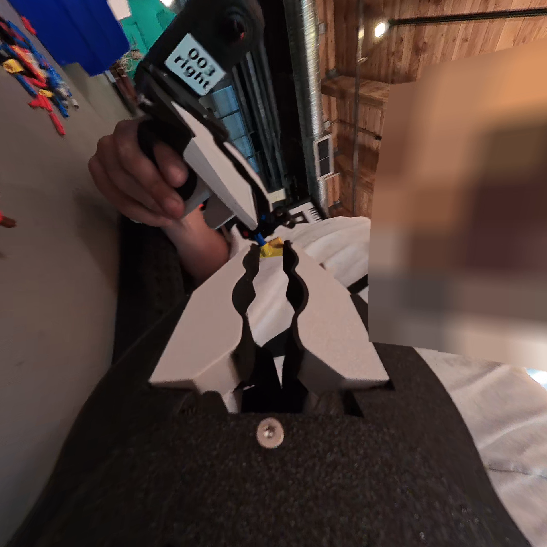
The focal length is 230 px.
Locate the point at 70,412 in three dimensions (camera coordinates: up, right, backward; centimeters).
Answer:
(-7.2, -10.4, -11.8)

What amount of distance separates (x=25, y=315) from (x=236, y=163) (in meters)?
0.159

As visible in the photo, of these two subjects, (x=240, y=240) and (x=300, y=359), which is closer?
(x=300, y=359)

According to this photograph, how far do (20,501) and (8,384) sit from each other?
0.146ft

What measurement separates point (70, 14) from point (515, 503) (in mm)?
698

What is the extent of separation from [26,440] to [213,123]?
221 mm

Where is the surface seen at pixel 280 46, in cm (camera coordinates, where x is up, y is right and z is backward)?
(407.8, 12.0, -412.0)

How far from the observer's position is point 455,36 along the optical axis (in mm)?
2128

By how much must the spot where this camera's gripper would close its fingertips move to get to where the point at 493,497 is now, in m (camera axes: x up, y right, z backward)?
(-0.058, 0.042, 0.108)

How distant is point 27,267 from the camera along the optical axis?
133 millimetres

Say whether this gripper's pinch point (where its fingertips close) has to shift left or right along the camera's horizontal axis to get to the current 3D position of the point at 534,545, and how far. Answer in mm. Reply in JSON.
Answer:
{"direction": "right", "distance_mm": 206}

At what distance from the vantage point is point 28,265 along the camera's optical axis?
0.134 meters

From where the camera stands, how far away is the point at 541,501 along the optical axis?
19.1 cm

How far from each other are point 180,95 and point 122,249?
156mm

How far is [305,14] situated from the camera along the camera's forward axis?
271.9 centimetres

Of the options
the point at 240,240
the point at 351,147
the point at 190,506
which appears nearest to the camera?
the point at 190,506

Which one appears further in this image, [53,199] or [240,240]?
[240,240]

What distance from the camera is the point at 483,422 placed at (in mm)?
227

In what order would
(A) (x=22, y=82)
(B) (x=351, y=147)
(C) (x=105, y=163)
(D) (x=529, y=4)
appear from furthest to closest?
(B) (x=351, y=147) > (D) (x=529, y=4) > (A) (x=22, y=82) > (C) (x=105, y=163)

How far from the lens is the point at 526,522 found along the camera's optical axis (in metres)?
0.186

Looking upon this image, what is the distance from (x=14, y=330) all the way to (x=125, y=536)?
126mm

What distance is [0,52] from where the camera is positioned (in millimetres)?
206

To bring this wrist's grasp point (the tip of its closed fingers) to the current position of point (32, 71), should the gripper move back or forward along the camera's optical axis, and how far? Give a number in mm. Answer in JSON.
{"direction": "forward", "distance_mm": 80}

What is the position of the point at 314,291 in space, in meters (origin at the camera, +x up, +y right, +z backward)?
(-0.008, 0.018, -0.098)

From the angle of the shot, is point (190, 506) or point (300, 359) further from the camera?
point (300, 359)

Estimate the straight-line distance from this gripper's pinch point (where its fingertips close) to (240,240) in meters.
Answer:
0.297

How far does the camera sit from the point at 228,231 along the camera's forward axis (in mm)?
450
